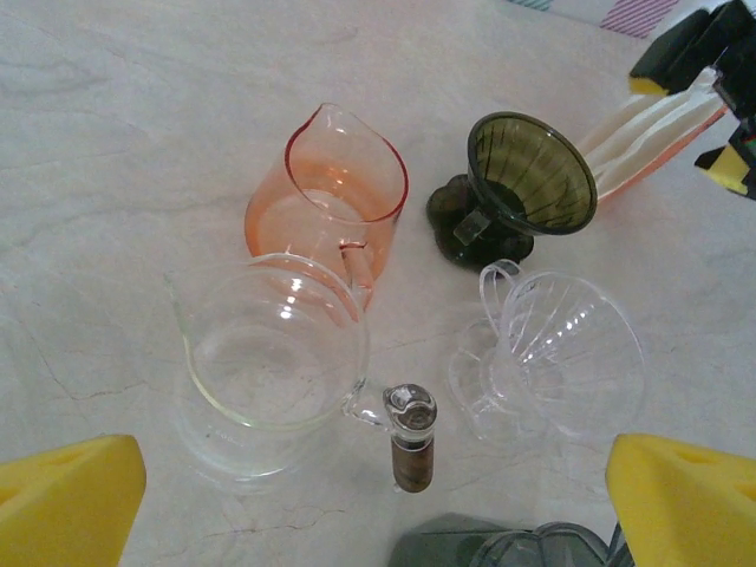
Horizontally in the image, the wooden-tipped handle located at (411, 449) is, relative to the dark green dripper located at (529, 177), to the left.
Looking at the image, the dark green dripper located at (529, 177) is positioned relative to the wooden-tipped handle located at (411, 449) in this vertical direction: up.
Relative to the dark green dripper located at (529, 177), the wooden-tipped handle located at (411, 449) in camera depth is closer.
